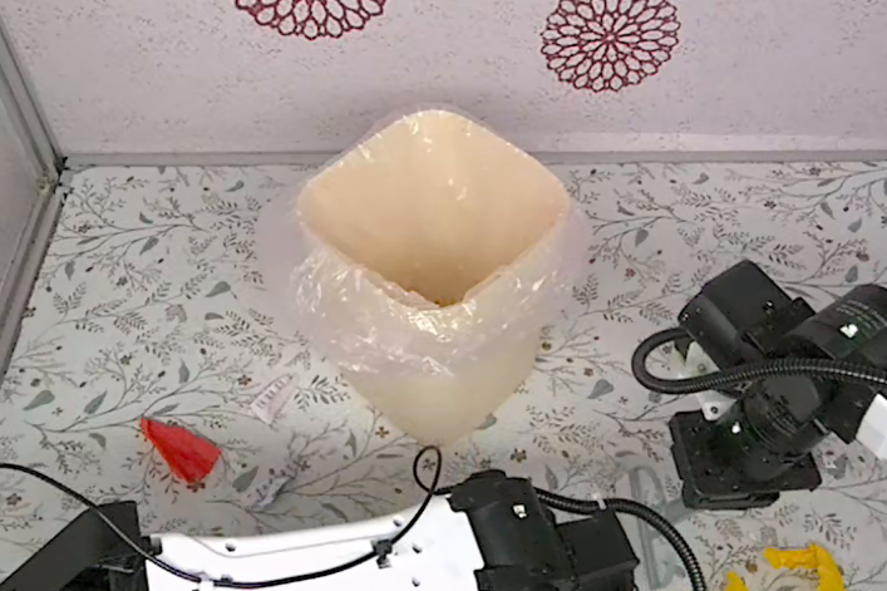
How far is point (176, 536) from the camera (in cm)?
46.2
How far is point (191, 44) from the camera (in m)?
1.129
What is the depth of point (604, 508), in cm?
63.1
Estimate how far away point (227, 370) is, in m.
1.035
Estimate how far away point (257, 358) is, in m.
1.044
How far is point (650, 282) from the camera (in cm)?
111.8
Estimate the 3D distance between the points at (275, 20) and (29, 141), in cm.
37.5
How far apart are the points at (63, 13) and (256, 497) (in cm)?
61.0
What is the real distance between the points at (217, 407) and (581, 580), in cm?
53.9
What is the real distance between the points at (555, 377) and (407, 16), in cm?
46.0
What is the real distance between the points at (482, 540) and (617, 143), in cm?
81.8
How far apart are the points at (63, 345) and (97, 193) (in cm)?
23.4
